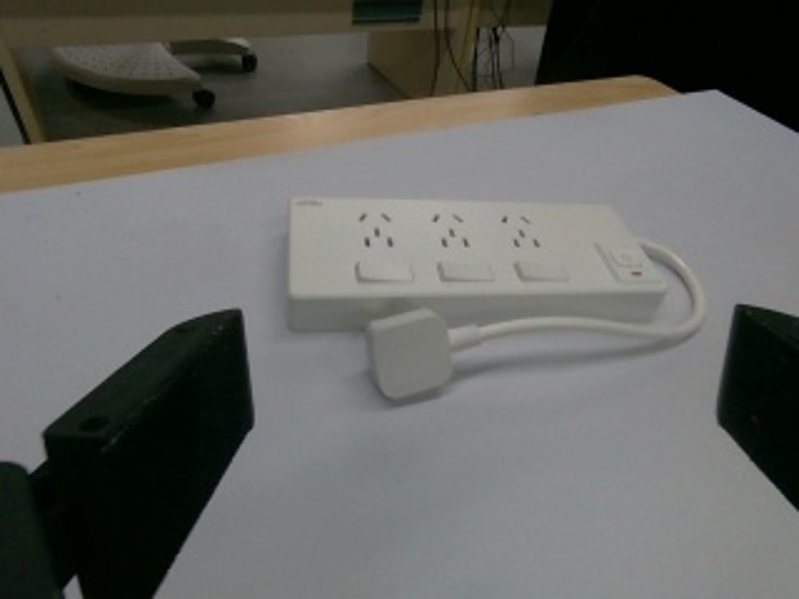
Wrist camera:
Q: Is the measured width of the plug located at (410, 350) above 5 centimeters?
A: Nope.
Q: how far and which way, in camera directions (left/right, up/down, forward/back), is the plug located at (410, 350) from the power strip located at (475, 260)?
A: Left 3.4 centimeters / down 4.5 centimeters / back 5.7 centimeters.
